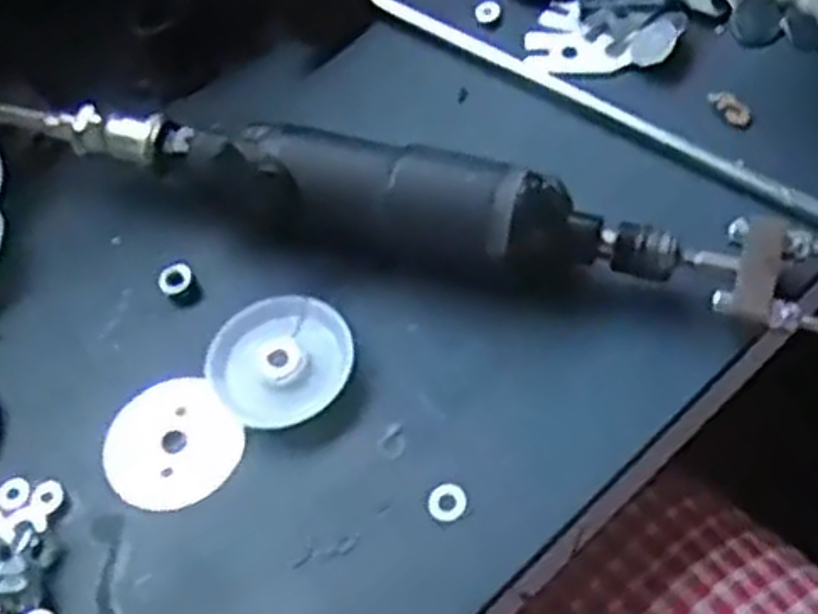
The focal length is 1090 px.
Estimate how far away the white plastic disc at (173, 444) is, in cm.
36.7
